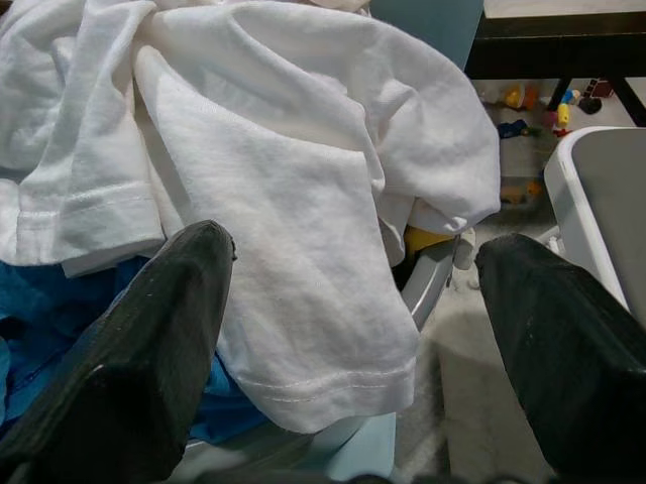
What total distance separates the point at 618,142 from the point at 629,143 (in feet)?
0.03

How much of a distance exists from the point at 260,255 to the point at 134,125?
0.06 m

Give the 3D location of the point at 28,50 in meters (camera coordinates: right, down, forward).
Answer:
(-0.097, -0.062, 0.133)

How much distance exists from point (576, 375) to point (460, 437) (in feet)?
2.42

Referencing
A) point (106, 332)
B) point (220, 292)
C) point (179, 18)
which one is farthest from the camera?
point (179, 18)

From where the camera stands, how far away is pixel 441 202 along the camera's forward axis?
0.17 metres

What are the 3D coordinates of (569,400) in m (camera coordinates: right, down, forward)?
(0.041, 0.027, 0.067)

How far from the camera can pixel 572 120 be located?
1.13 m

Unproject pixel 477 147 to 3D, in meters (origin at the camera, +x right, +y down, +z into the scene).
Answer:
(0.067, -0.040, 0.177)

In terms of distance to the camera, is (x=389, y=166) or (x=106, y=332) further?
(x=389, y=166)

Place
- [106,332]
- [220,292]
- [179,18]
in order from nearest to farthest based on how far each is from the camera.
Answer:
[106,332], [220,292], [179,18]

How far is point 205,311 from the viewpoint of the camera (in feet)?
0.27

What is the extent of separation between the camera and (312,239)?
0.449 ft

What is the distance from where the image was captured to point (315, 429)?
0.463ft

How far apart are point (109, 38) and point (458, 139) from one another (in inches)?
5.26

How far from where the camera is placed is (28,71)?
0.14m

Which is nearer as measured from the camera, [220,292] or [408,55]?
[220,292]

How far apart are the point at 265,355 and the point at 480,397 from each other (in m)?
0.72

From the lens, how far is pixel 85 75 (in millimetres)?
123

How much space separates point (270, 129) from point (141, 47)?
0.164 feet

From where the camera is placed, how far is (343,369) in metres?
0.14

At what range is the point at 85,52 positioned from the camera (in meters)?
0.12

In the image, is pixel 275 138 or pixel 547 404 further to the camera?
pixel 275 138
